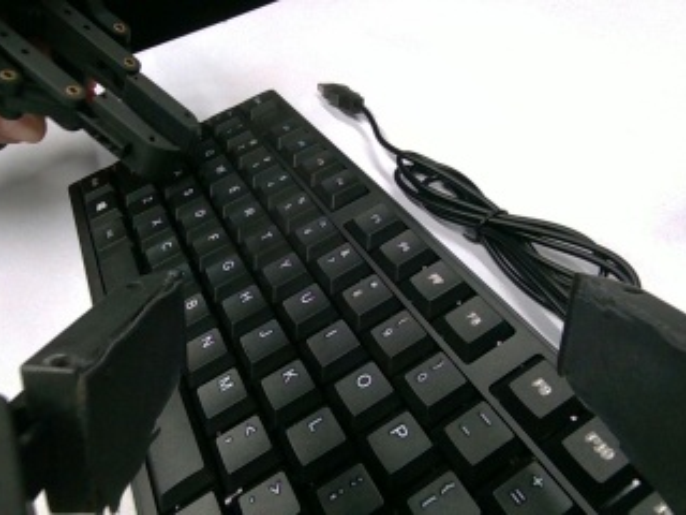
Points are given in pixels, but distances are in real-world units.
| est. distance the spot at 46,395 to the spot at 661,39 | 351 millimeters |
| the spot at 46,395 camera range | 58 millimeters |
| Euclidean the spot at 560,402–the spot at 331,292 | 80 millimeters |
| est. distance the spot at 157,310 to the spot at 301,82 | 268 millimeters |
| the spot at 511,413 or the spot at 331,292 in front | the spot at 511,413 |
| the spot at 560,402 range from camera | 127 millimeters |
| the spot at 661,39 depth value | 282 millimeters |
| the spot at 301,82 camera range | 315 millimeters |
